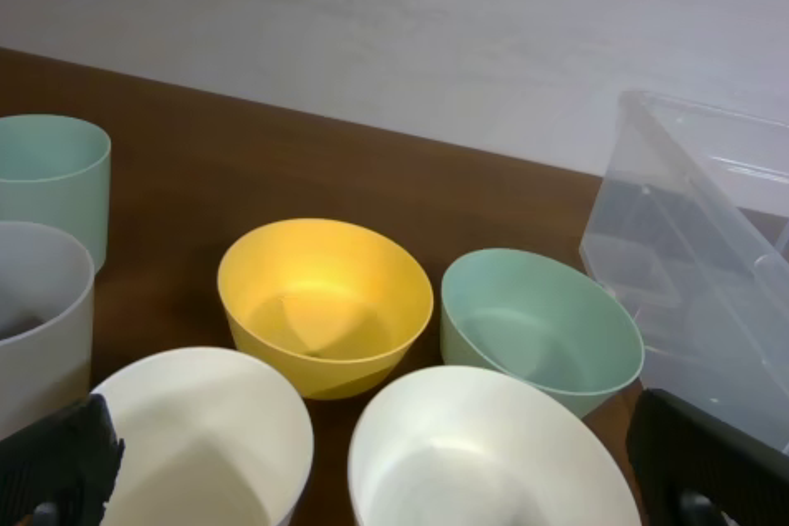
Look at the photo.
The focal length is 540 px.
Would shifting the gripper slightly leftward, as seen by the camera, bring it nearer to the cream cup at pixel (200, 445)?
yes
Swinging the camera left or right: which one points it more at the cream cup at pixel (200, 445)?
left
